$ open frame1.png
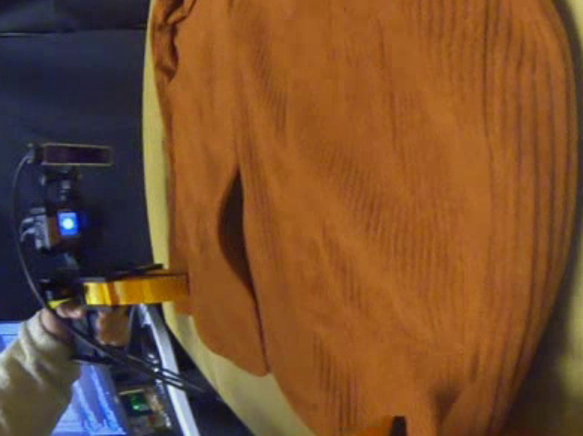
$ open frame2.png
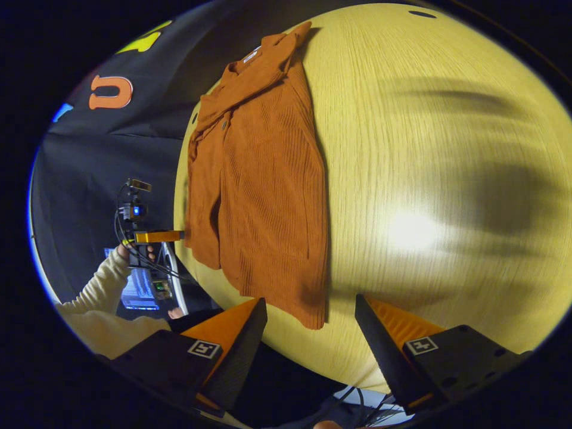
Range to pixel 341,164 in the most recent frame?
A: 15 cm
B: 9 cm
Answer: A
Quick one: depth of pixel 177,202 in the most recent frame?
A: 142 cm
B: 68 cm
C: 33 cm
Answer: B
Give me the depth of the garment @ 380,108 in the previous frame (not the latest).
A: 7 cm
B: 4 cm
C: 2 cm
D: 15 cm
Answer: D
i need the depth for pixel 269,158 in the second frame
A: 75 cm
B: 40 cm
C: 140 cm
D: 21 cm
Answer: D
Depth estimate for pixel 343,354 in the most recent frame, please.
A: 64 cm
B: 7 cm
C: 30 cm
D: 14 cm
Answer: D
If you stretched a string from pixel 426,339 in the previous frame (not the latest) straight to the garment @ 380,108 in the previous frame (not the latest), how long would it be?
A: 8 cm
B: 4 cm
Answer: A
